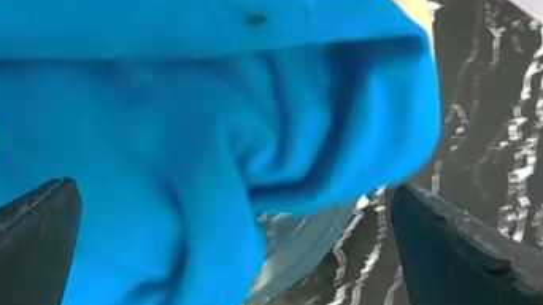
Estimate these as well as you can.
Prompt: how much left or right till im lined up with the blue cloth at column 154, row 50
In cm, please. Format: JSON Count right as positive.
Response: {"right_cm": -2.2}

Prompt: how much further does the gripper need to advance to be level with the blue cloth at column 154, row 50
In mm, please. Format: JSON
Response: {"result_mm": 37}

